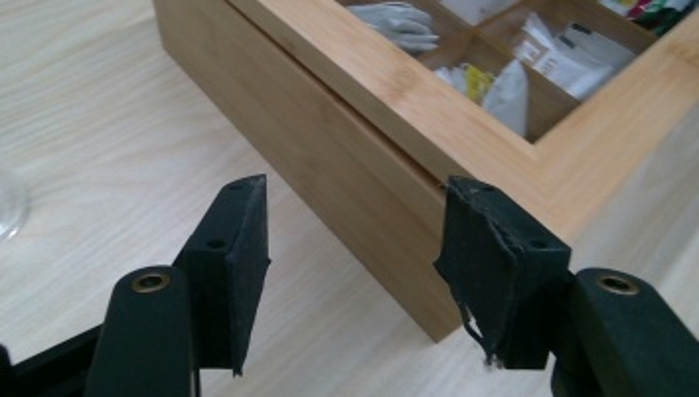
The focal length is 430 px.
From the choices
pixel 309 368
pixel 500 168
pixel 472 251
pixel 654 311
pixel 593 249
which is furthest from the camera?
pixel 593 249

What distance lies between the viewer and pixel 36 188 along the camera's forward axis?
194 mm

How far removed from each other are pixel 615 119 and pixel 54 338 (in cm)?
21.8

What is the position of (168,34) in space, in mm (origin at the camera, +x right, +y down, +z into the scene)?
(-104, -95, 238)

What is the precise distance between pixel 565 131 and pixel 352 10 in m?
0.098

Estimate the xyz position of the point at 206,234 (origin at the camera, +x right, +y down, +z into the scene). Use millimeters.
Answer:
(-27, 7, 79)

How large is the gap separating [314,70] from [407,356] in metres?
0.122

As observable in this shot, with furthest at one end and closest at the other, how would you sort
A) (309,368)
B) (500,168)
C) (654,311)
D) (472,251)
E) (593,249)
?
(593,249), (309,368), (500,168), (472,251), (654,311)

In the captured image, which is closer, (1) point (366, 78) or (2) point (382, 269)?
(1) point (366, 78)

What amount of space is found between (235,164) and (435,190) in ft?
0.393

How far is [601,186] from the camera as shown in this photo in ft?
0.408

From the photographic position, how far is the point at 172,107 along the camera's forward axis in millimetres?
233

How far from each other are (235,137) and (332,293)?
0.327 ft

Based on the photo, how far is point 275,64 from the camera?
166 millimetres

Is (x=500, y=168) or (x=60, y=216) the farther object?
(x=60, y=216)

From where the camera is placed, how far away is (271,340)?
177 mm

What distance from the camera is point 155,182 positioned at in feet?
0.676

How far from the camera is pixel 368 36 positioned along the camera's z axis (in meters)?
0.148

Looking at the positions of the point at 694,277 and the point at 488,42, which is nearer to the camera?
the point at 488,42

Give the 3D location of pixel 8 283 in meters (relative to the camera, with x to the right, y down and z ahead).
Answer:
(-0.143, 0.036, 0.170)

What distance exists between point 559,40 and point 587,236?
0.102 metres

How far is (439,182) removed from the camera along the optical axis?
13.7cm

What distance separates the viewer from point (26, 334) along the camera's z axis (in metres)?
0.161
